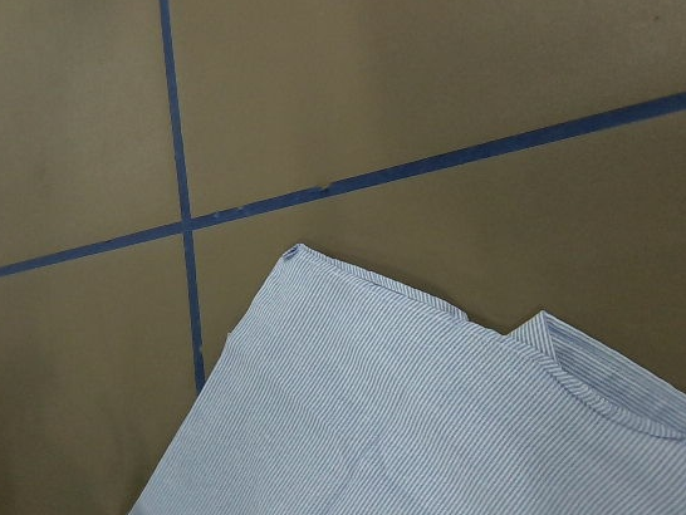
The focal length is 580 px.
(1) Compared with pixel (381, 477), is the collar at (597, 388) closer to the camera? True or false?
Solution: True.
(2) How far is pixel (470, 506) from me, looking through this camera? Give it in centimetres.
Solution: 36.4 centimetres.
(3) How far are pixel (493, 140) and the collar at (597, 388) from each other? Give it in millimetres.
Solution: 163 millimetres.
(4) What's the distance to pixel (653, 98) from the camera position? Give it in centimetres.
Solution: 33.3 centimetres.
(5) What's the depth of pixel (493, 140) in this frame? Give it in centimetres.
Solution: 37.1 centimetres.
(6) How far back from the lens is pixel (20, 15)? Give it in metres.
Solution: 0.602 metres.
